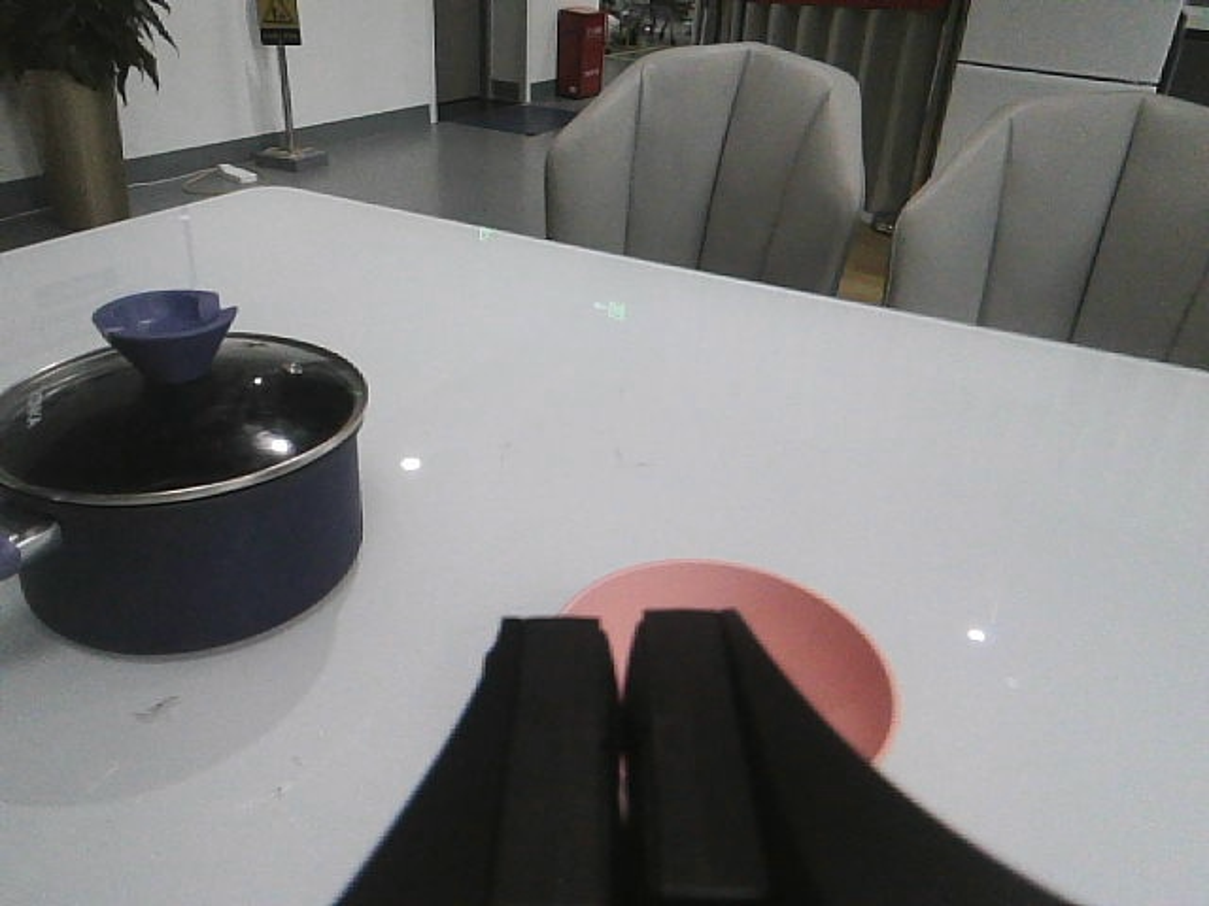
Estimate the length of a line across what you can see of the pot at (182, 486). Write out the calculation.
Physical size ≈ 16.8 cm
Edges: (184, 291), (184, 650)
Apparent size = 650 - 291 = 359 px
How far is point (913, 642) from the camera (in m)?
0.464
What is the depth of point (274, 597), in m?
0.433
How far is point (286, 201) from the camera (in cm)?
109.3
